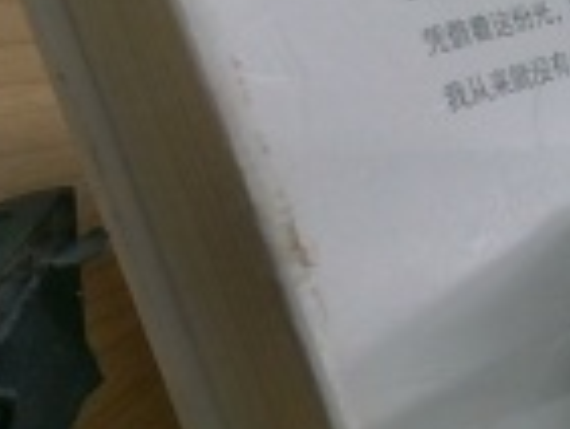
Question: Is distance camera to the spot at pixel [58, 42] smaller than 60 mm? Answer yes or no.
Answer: No.

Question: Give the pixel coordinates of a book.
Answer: [555, 115]

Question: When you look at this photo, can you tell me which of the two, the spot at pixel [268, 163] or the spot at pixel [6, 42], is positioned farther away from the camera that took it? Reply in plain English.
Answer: That would be the spot at pixel [6, 42].

